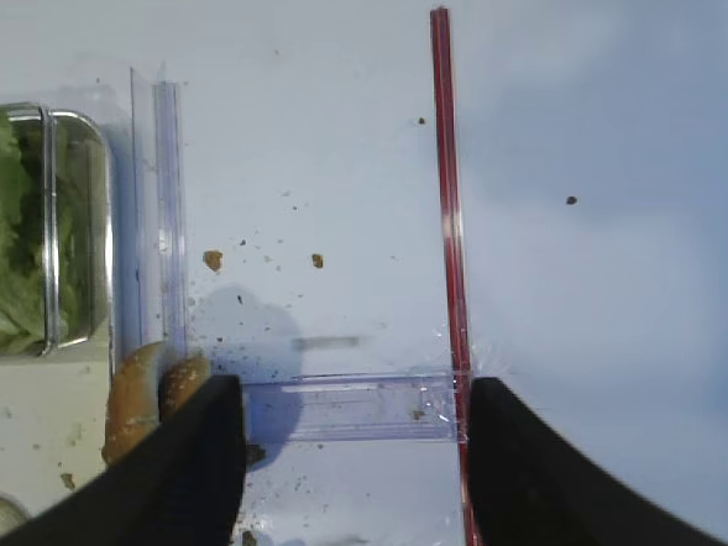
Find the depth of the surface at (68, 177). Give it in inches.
13.5 in.

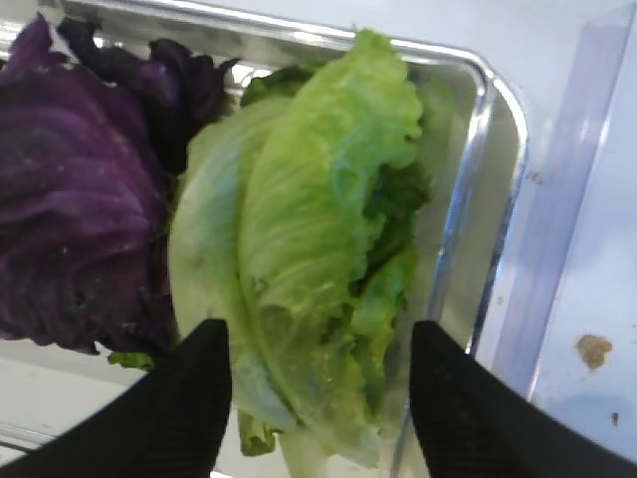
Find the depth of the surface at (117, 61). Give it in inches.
5.8 in.

